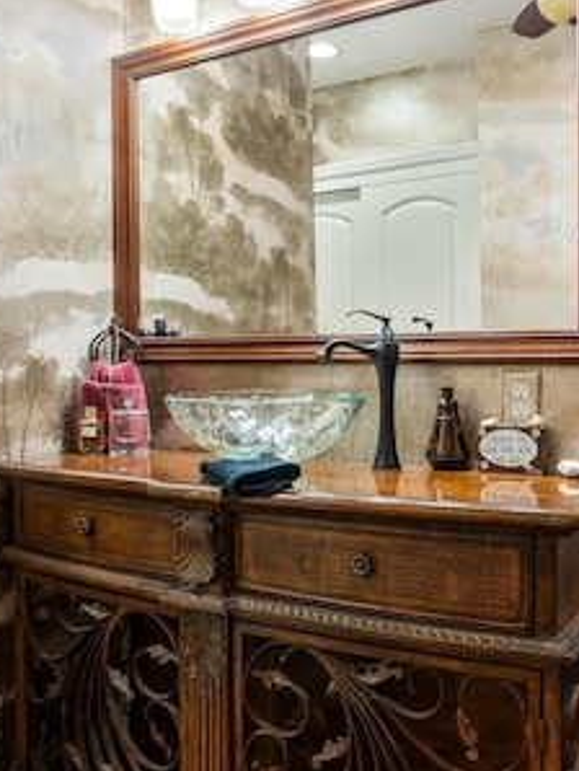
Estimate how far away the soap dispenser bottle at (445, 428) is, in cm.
166.1
